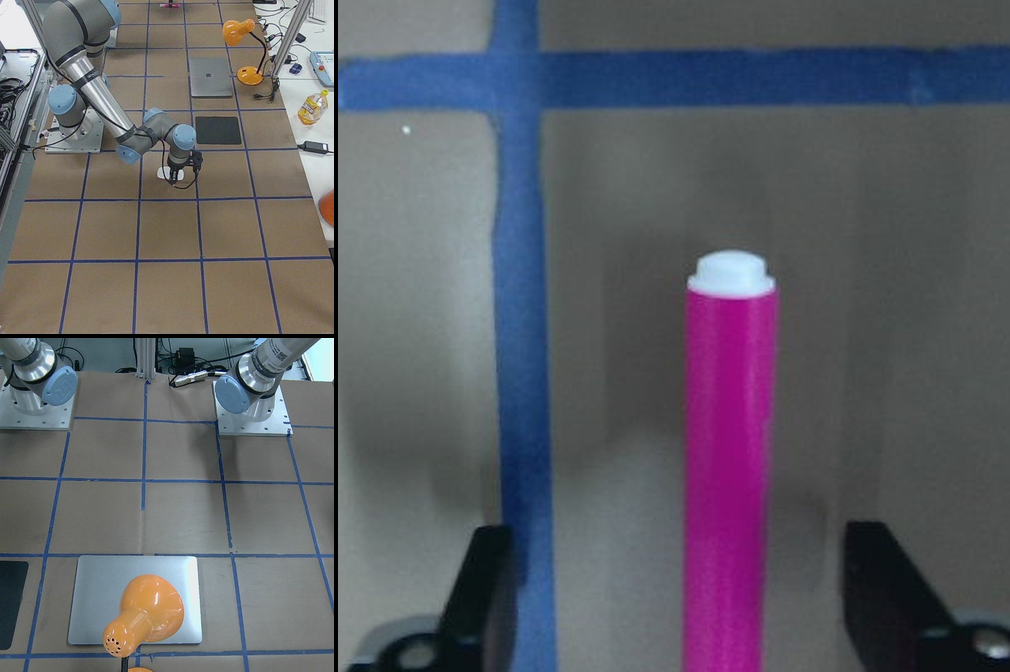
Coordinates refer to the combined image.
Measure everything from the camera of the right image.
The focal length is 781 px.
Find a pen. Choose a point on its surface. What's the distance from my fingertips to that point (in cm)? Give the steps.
Where the fingertips would meet: at (677, 560), depth ≈ 16.0 cm
Pen: at (731, 463), depth ≈ 14.3 cm
Forward = object depth - fingertip depth = 14.3 - 16.0 = -1.7 cm
Right of the fingertips ≈ 0.8 cm
Down from the fingertips ≈ -2.4 cm
Straight-line distance = √(forward² + right² + down²) = √((-1.7)² + 0.8² + (-2.4)²) = 3.0 cm
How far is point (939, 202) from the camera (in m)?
0.142
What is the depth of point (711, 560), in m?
0.147
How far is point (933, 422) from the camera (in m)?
0.149
